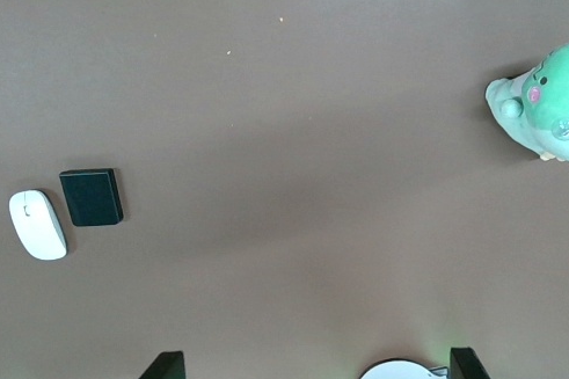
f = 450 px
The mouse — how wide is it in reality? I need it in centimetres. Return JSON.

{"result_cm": 6.6}

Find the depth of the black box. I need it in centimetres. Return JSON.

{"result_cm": 65.1}

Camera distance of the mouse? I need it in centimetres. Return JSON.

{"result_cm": 66.1}

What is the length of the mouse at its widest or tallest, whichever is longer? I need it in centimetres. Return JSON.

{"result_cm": 11.4}

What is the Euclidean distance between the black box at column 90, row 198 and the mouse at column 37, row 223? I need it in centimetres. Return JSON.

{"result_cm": 9.4}

